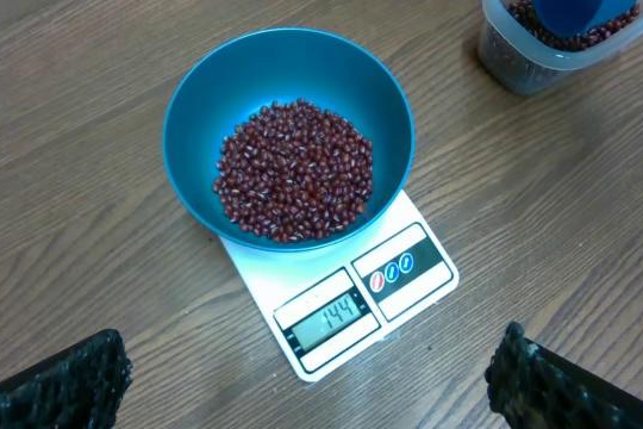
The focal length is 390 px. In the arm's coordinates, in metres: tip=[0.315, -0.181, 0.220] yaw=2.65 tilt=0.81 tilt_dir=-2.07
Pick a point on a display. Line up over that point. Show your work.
Display: at (324, 322)
Spot straight below the gripper: (311, 356)
Offset right in the image ≈ 0.010 m
Offset up in the image ≈ 0.025 m
Image right, in the arm's axes = (cos(yaw), sin(yaw)) = (cos(2.65), sin(2.65)) = (-0.882, 0.472)
Image up, in the arm's axes = (-sin(yaw), cos(yaw)) = (-0.472, -0.882)
Move = offset right × image right + offset up × image up = 0.010 × (-0.882, 0.472) + 0.025 × (-0.472, -0.882) = (-0.021, -0.017) m
New position = tip + move = (0.315, -0.181) + (-0.021, -0.017) = (0.294, -0.198) m
Length of the move = √((-0.021)² + (-0.017)²) = 0.027 m
Lined up to begin with (within 0.02 m)? 0.027 ≥ 0.02, so no
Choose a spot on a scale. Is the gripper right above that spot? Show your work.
Scale: at (337, 292)
Spot straight below the gripper: (311, 356)
Offset right in the image ≈ 0.021 m
Offset up in the image ≈ 0.048 m
Image right, in the arm's axes = (cos(yaw), sin(yaw)) = (cos(2.65), sin(2.65)) = (-0.882, 0.472)
Image up, in the arm's axes = (-sin(yaw), cos(yaw)) = (-0.472, -0.882)
Move = offset right × image right + offset up × image up = 0.021 × (-0.882, 0.472) + 0.048 × (-0.472, -0.882) = (-0.041, -0.032) m
New position = tip + move = (0.315, -0.181) + (-0.041, -0.032) = (0.274, -0.213) m
Length of the move = √((-0.041)² + (-0.032)²) = 0.052 m
Lined up (within 0.02 m)? 0.052 ≥ 0.02, so no
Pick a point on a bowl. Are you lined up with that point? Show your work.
Bowl: at (282, 64)
Spot straight below the gripper: (311, 356)
Offset right in the image ≈ -0.026 m
Offset up in the image ≈ 0.218 m
Image right, in the arm's axes = (cos(yaw), sin(yaw)) = (cos(2.65), sin(2.65)) = (-0.882, 0.472)
Image up, in the arm's axes = (-sin(yaw), cos(yaw)) = (-0.472, -0.882)
Move = offset right × image right + offset up × image up = -0.026 × (-0.882, 0.472) + 0.218 × (-0.472, -0.882) = (-0.080, -0.205) m
New position = tip + move = (0.315, -0.181) + (-0.080, -0.205) = (0.235, -0.386) m
Length of the move = √((-0.080)² + (-0.205)²) = 0.220 m
Lined up (within 0.02 m)? 0.220 ≥ 0.02, so no
